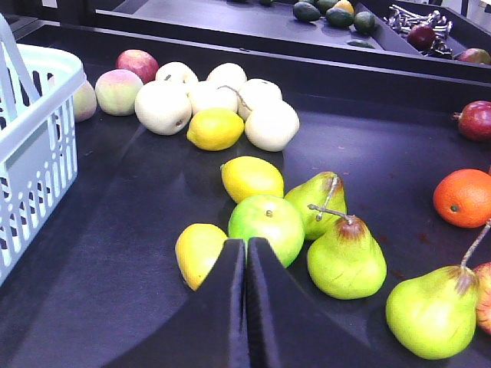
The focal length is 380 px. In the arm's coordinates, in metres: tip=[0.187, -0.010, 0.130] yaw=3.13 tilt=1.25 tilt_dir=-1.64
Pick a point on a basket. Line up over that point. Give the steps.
Basket: pixel (40, 77)
Spot straight below the gripper: below the image
Error right in the image ≈ -0.211 m
Error up in the image ≈ 0.335 m
Image right, in the arm's axes = (cos(yaw), sin(yaw)) = (cos(3.13), sin(3.13)) = (-1.000, 0.012)
Image up, in the arm's axes = (-sin(yaw), cos(yaw)) = (-0.012, -1.000)
Move = error right × image right + error up × image up = -0.211 × (-1.000, 0.012) + 0.335 × (-0.012, -1.000) = (0.207, -0.338) m
Goal = tip + move = (0.187, -0.010) + (0.207, -0.338) = (0.394, -0.348) m
Distance to move = √(0.207² + (-0.338)²) = 0.396 m
Lined up already (within 0.02 m)? 0.396 ≥ 0.02, so no
